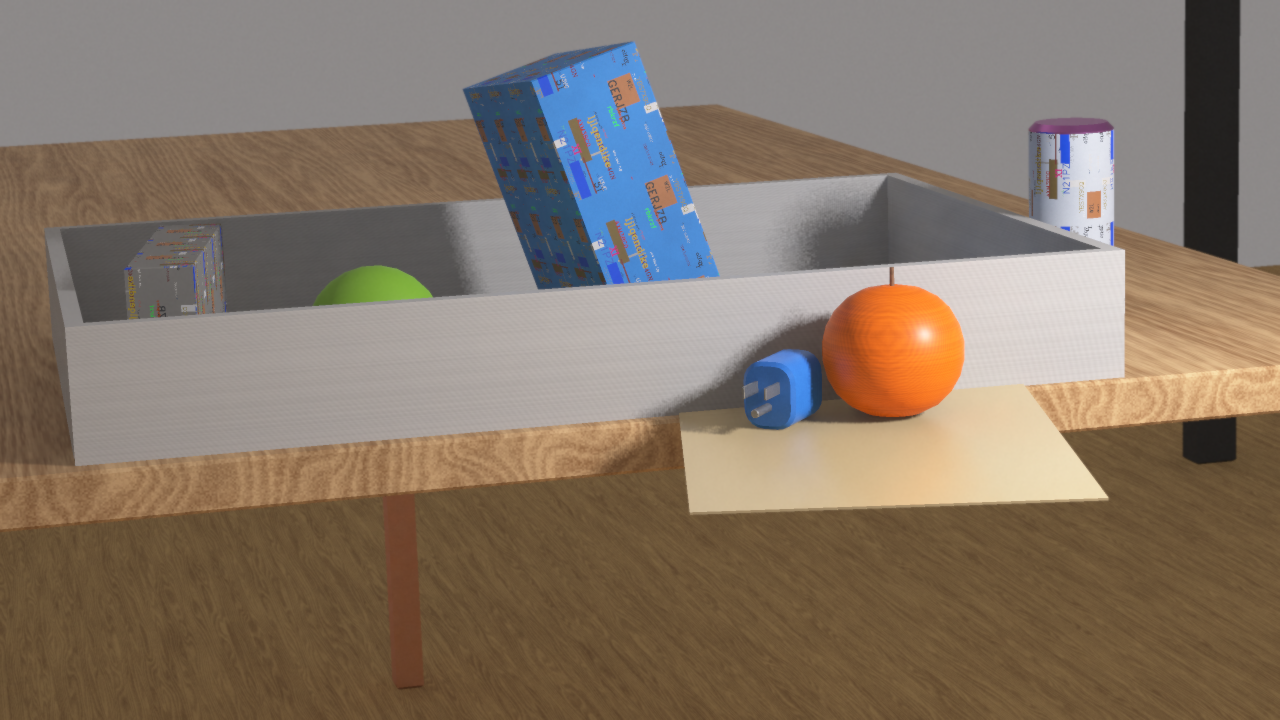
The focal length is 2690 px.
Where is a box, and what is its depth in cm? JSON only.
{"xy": [590, 171], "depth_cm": 152.7}
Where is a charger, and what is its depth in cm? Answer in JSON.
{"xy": [782, 389], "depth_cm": 144.4}
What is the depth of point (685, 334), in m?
1.497
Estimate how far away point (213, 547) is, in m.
4.372
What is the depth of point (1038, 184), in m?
1.678
